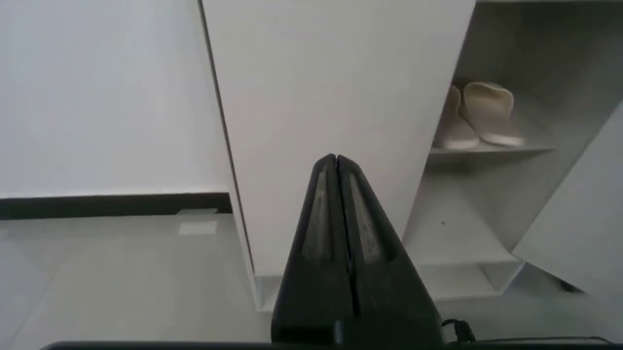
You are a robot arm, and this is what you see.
nearer the camera? the shelf at pixel [486, 147] or the surface at [214, 159]
Answer in a sentence.
=> The shelf at pixel [486, 147] is in front.
Is the surface at [152, 281] less than 100 centimetres away from where the picture was taken? True or false?
=> true
What distance separates the surface at [502, 36] from the camera, in cm? Tell me briefly.
=> About 67.7 centimetres from the camera.
